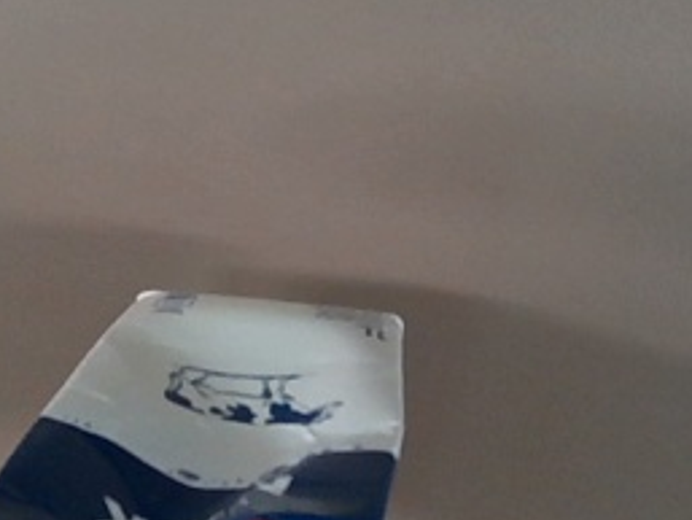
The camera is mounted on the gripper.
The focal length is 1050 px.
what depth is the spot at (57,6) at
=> From the viewpoint of this photo, the spot at (57,6) is 34.7 cm away.
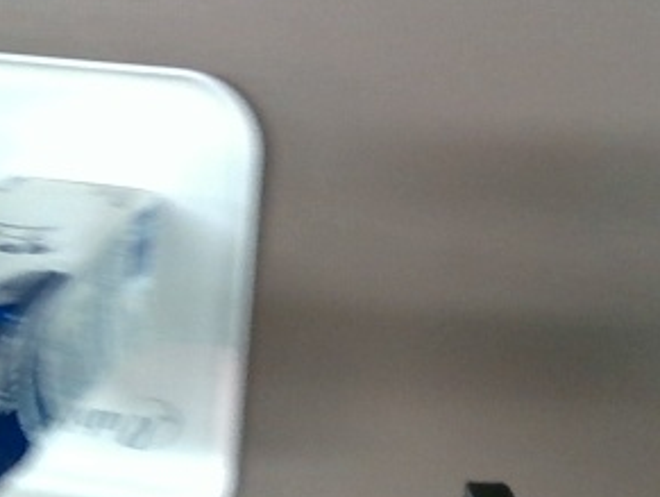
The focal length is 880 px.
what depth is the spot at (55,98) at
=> From the viewpoint of this photo, the spot at (55,98) is 37.6 cm away.
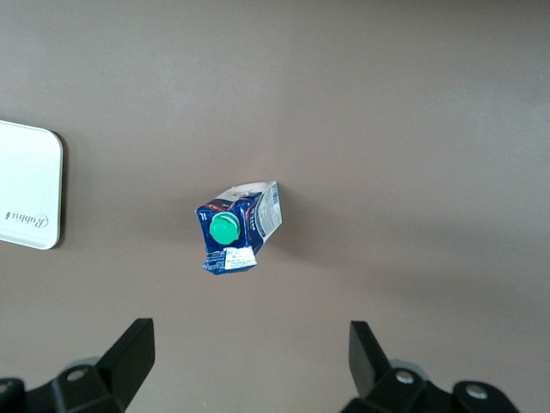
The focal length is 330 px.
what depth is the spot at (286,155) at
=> From the viewpoint of this photo, the spot at (286,155) is 52.9 cm away.
